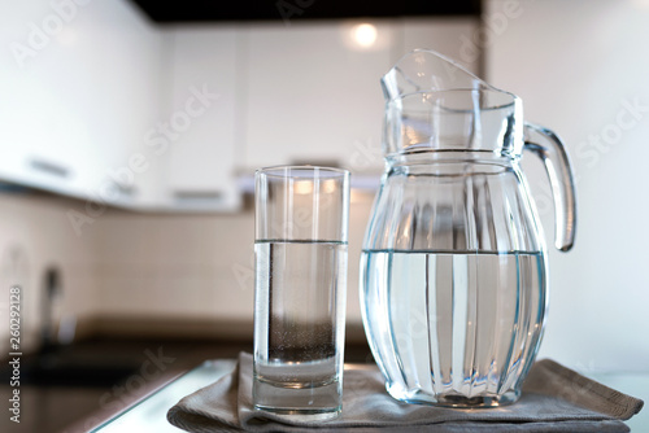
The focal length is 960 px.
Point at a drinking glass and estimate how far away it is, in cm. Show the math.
Location: (300, 291)
Edge pixels: (297, 415), (303, 166)
Span in the image = sqrt((303 - 297)^2 + (415 - 166)^2) = 249 px
Physical span ≈ 14.9 cm
Distance = focal length * physical span / span in the image = 960 * 14.9 / 249 = 57.4 cm
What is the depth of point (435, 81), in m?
0.692
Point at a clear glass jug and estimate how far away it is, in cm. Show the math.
Location: (457, 237)
Edge pixels: (457, 406), (460, 66)
Span in the image = sqrt((460 - 457)^2 + (406 - 66)^2) = 340 px
Physical span ≈ 22.1 cm
Distance = focal length * physical span / span in the image = 960 * 22.1 / 340 = 62.4 cm
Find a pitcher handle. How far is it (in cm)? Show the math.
Location: (557, 180)
Edge pixels: (541, 126), (571, 246)
Span in the image = sqrt((571 - 541)^2 + (246 - 126)^2) = 124 px
Physical span ≈ 8.6 cm
Distance = focal length * physical span / span in the image = 960 * 8.6 / 124 = 66.6 cm
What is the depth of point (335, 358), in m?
0.576
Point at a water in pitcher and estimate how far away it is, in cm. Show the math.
Location: (453, 322)
Edge pixels: (364, 314), (541, 329)
Span in the image = sqrt((541 - 364)^2 + (329 - 314)^2) = 178 px
Physical span ≈ 11.3 cm
Distance = focal length * physical span / span in the image = 960 * 11.3 / 178 = 60.9 cm
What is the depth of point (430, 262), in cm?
61.4
